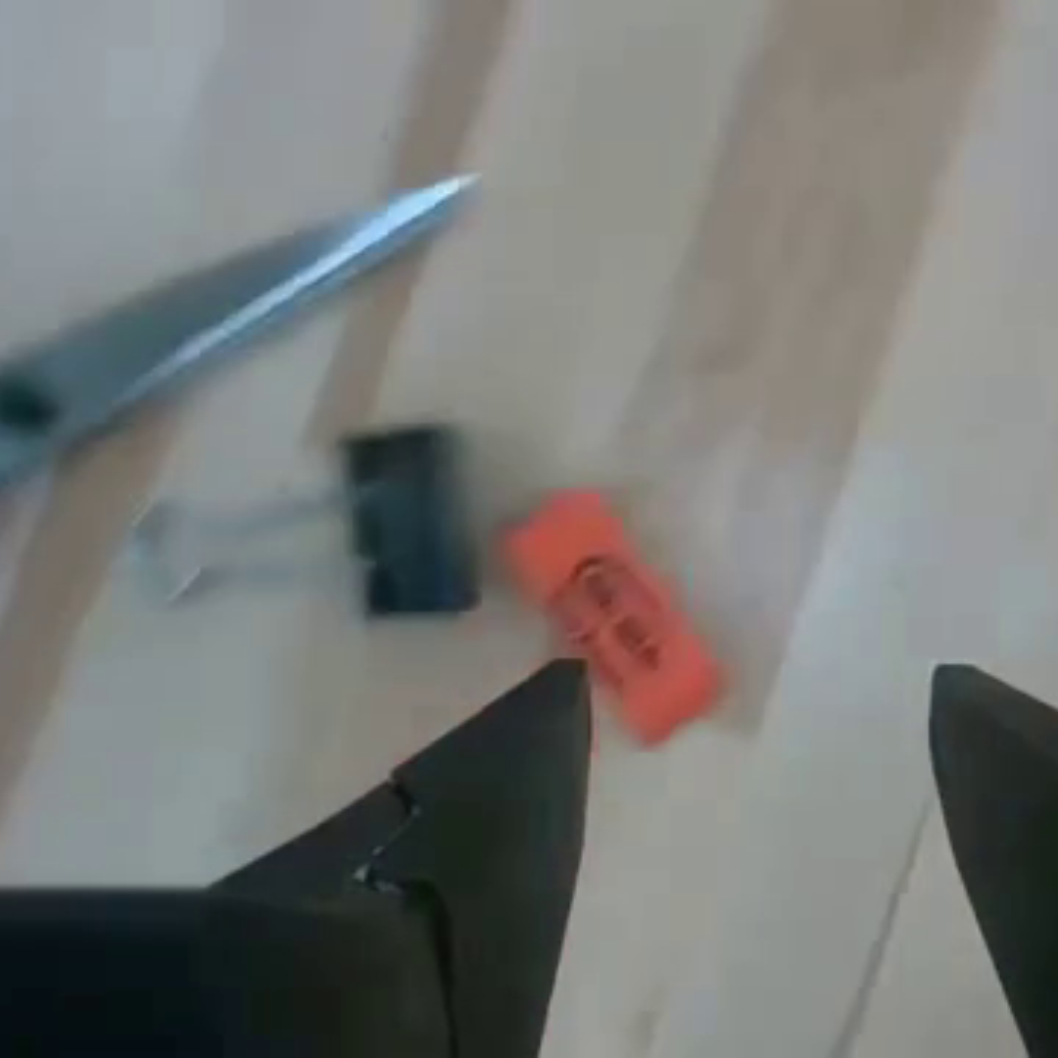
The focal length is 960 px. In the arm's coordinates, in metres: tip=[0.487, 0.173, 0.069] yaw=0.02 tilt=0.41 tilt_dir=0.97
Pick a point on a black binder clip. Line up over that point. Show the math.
Black binder clip: at (409, 521)
Where the gripper would land: (639, 625)
Offset right in the picture ≈ -0.040 m
Offset up in the picture ≈ 0.019 m
Picture right, in the arm's axes = (cos(yaw), sin(yaw)) = (cos(0.02), sin(0.02)) = (1.000, 0.020)
Picture up, in the arm's axes = (-sin(yaw), cos(yaw)) = (-0.020, 1.000)
Move = offset right × picture right + offset up × picture up = -0.040 × (1.000, 0.020) + 0.019 × (-0.020, 1.000) = (-0.040, 0.018) m
Goal = tip + move = (0.487, 0.173) + (-0.040, 0.018) = (0.447, 0.191) m
Distance to move = √((-0.040)² + 0.018²) = 0.044 m
Already lined up (within 0.02 m)? 0.044 ≥ 0.02, so no
